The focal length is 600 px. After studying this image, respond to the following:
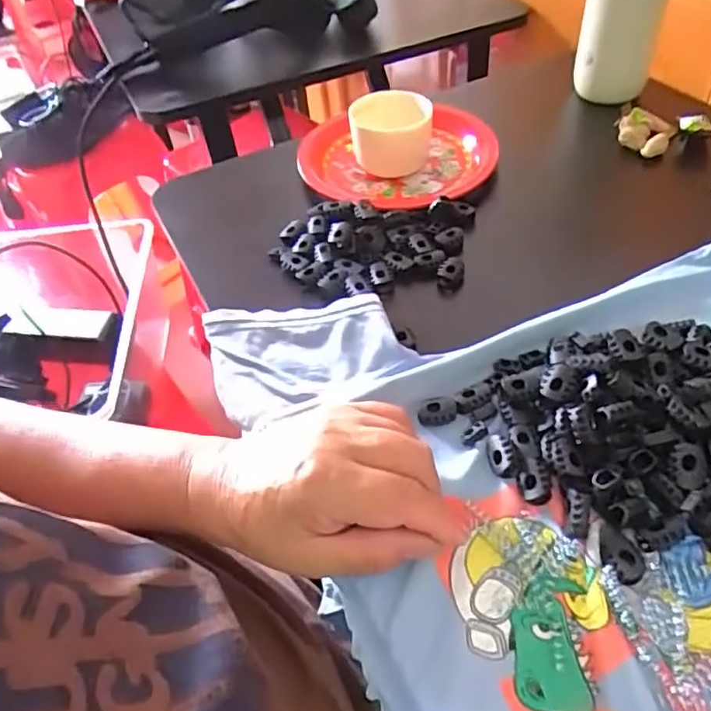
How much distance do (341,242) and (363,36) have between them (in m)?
0.46

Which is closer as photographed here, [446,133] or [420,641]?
[420,641]

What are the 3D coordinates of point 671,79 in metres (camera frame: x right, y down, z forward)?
(0.318, -0.278, 0.585)

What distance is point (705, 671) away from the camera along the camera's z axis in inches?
9.62

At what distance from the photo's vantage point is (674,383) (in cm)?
32.2

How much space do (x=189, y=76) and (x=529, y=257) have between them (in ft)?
1.47

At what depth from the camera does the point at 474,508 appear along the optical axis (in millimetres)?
301

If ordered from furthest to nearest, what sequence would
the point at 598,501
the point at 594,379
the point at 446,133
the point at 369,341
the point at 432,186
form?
the point at 446,133 → the point at 432,186 → the point at 369,341 → the point at 594,379 → the point at 598,501

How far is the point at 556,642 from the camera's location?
10.25 inches

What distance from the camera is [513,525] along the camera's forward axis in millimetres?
293

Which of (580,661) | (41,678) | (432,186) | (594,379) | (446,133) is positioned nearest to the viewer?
(41,678)

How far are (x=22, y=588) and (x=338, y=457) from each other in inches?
4.85

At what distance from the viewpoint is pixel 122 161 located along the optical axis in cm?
122.7

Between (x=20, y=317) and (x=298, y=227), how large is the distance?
0.54 m

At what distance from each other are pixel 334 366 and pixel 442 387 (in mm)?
69

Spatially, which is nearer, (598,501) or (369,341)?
(598,501)

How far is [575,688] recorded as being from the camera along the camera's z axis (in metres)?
0.25

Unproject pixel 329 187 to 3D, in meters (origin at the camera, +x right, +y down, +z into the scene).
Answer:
(-0.021, -0.140, 0.501)

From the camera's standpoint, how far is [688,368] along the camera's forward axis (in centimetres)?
32.0

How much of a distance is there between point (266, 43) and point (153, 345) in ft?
1.36

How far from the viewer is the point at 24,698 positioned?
0.591ft

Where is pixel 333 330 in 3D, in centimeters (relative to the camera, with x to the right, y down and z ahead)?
(-1.4, -1.7, 39.0)

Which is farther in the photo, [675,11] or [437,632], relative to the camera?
[675,11]
